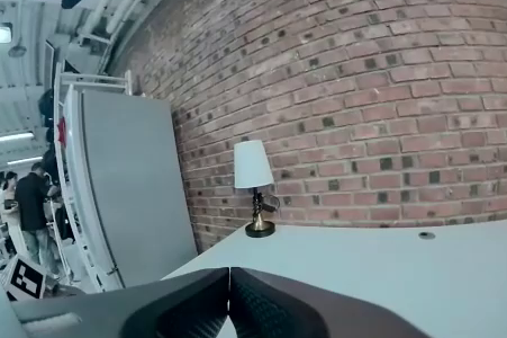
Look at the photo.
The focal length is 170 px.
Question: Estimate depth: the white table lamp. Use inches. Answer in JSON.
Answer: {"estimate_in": 24.6}

